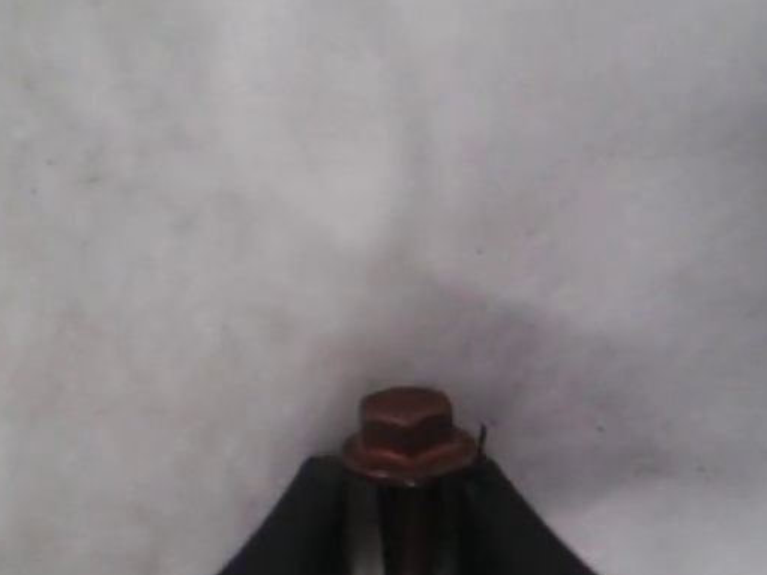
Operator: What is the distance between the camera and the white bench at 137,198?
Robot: 11.9 cm
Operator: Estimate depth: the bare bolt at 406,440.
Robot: 11.2 cm
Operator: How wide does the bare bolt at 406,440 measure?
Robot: 1.8 cm
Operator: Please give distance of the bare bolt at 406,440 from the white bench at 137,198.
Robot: 5.7 cm
